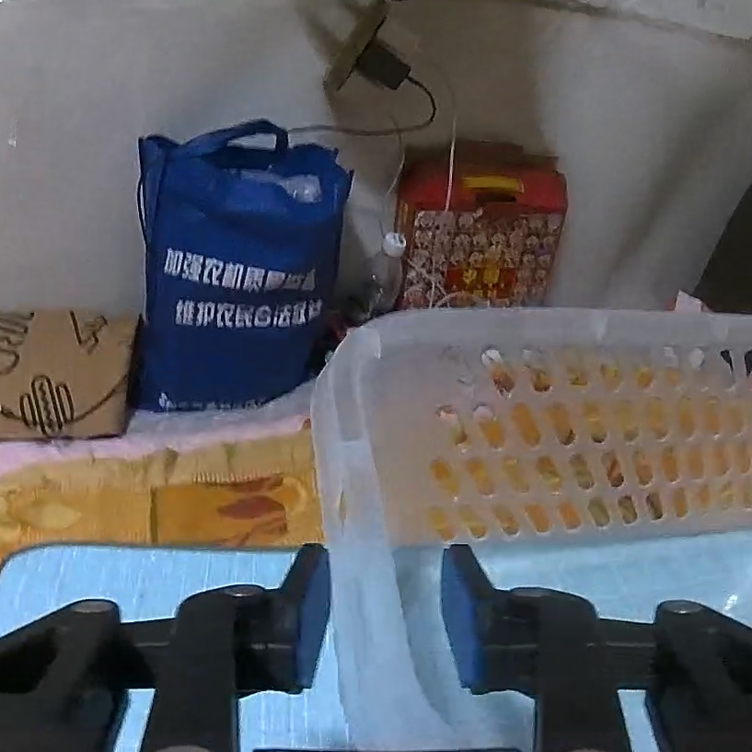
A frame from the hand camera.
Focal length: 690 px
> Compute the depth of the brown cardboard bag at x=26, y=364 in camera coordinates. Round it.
Around 82 cm.
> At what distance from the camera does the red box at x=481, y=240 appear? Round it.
Around 98 cm.
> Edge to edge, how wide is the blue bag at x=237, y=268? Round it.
Around 24 cm.
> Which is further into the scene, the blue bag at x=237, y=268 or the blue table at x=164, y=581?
The blue bag.
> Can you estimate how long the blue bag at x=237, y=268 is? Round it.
Around 37 cm.
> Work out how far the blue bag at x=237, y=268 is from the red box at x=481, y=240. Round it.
Around 38 cm.
